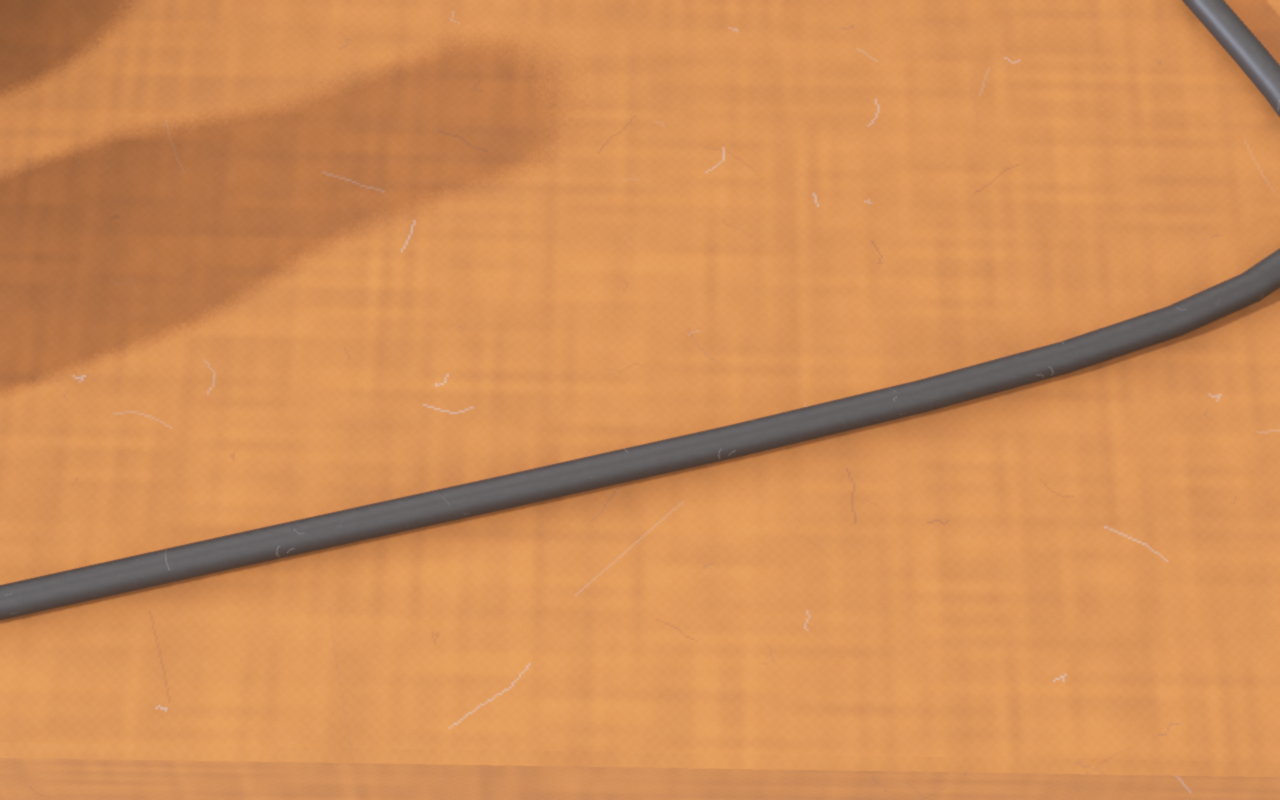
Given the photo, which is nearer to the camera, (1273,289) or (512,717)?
(512,717)

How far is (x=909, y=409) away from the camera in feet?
1.736

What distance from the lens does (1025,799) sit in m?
0.512

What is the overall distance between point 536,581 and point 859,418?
2.62 inches

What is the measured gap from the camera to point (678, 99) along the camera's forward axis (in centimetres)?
56.8

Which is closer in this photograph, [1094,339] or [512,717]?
[512,717]

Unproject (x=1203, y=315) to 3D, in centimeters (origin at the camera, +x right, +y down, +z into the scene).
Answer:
(10.5, -1.6, 53.9)

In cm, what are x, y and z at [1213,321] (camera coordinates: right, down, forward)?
(10.8, -1.5, 54.2)

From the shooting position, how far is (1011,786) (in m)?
0.507

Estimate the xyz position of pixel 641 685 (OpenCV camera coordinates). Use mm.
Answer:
(0, 50, 506)

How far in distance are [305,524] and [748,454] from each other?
0.081 meters

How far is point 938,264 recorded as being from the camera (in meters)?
0.550

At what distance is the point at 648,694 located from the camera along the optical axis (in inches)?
19.90

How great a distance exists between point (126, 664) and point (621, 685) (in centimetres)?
8.7

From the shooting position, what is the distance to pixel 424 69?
1.871 ft

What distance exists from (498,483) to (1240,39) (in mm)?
175

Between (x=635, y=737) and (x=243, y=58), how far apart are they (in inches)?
6.45

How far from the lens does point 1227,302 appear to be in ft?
1.773

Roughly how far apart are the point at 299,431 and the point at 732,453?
0.261 feet

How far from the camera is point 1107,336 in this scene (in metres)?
0.535
